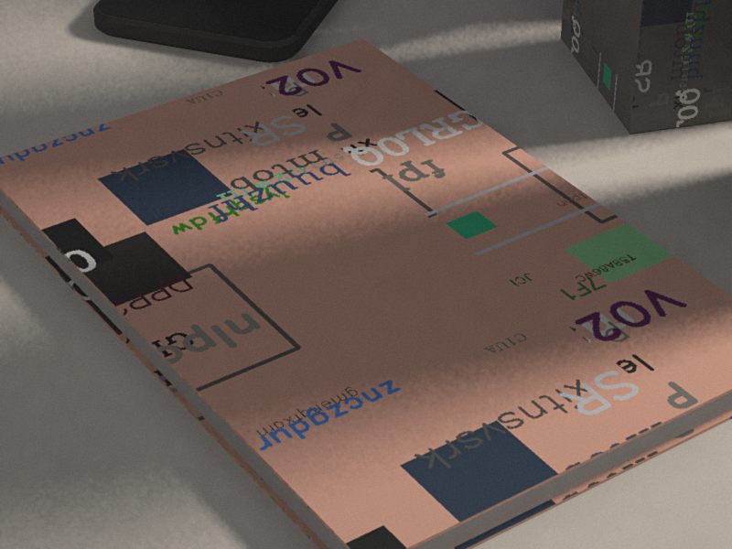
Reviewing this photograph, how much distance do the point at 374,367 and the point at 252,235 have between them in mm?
70

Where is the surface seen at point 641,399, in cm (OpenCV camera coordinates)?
(7.1, 3.2, 47.6)

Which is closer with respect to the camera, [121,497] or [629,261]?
[121,497]

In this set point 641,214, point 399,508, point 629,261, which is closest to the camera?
point 399,508

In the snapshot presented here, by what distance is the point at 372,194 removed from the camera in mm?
554

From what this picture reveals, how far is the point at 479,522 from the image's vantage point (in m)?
0.45

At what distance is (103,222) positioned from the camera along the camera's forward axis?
542mm

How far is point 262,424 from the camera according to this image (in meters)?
0.47

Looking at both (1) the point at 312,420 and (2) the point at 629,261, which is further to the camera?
(2) the point at 629,261

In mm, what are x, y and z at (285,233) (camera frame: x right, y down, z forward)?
(-23, -12, 537)

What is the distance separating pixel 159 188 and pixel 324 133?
0.06 meters

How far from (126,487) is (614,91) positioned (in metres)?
0.23

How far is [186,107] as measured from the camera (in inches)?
23.43

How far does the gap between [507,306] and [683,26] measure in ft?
0.42

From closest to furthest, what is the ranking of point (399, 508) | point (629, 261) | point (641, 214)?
point (399, 508) → point (629, 261) → point (641, 214)

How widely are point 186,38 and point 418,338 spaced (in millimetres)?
193

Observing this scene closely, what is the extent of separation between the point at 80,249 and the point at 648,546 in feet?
0.61

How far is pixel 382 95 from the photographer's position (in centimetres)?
60.1

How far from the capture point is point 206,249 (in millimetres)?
531

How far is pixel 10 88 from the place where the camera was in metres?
0.63

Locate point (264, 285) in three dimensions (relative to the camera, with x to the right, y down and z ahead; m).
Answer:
(-0.028, 0.003, 0.517)

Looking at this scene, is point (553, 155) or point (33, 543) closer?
point (33, 543)

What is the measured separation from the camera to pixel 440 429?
46.7 cm
